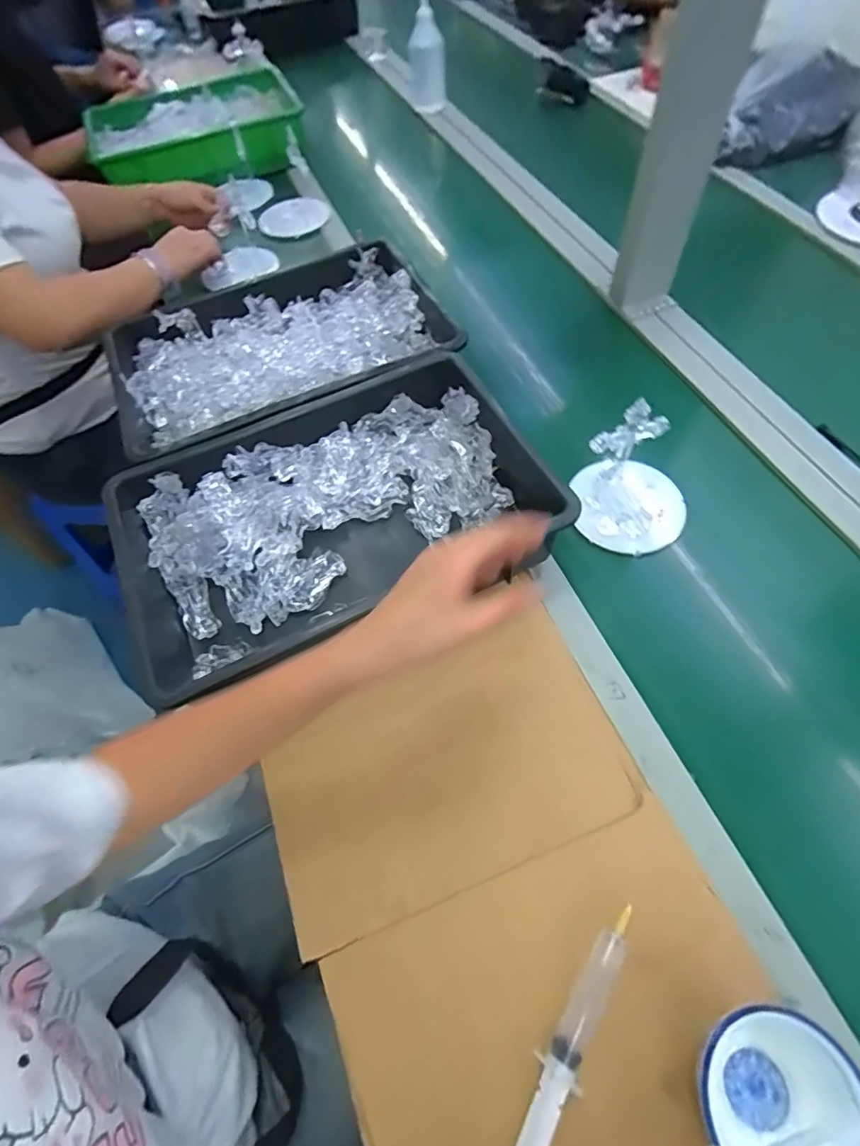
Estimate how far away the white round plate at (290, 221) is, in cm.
90.3
